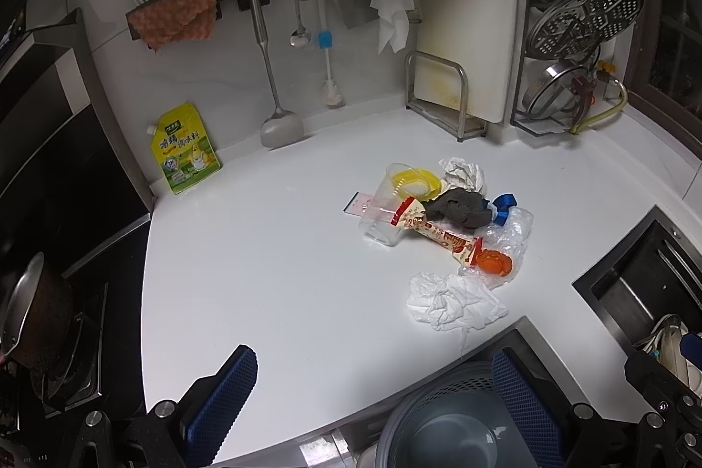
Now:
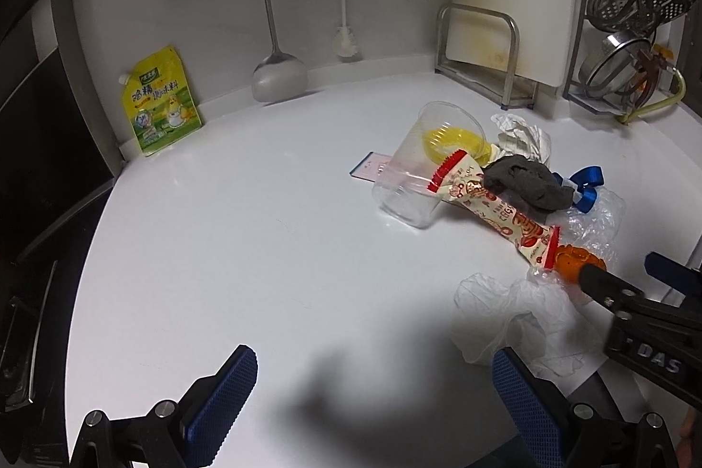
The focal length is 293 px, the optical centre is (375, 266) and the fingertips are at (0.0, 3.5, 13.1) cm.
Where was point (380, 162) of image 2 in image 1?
[364, 201]
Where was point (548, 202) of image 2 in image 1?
[471, 223]
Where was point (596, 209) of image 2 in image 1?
[508, 223]
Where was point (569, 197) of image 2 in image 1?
[487, 217]
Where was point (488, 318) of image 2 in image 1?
[428, 298]
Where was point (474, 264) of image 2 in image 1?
[423, 266]
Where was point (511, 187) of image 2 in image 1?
[447, 215]
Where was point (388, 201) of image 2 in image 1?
[368, 230]
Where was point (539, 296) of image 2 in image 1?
[461, 282]
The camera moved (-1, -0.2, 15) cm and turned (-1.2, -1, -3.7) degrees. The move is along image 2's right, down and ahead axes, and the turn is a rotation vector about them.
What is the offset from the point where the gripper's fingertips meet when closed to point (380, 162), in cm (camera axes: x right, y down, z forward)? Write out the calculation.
Same point in image 1: (364, 201)
Lens distortion: too large to triangulate
Depth: about 30.3 cm
Right of the camera: about 0.5 cm
Down from the camera: about -11.2 cm
From the fingertips = (right, down, depth) - fingertips = (0.5, -11.2, 30.3) - (0.0, 3.5, 13.1) = (0.5, -14.7, 17.2) cm
Between the fingers? no
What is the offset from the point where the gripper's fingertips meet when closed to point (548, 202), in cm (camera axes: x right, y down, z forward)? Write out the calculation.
Same point in image 1: (471, 223)
Lens distortion: too large to triangulate
Depth: about 20.6 cm
Right of the camera: about 14.2 cm
Down from the camera: about -5.2 cm
From the fingertips = (right, down, depth) - fingertips = (14.2, -5.2, 20.6) - (0.0, 3.5, 13.1) = (14.2, -8.7, 7.5) cm
Between the fingers? no
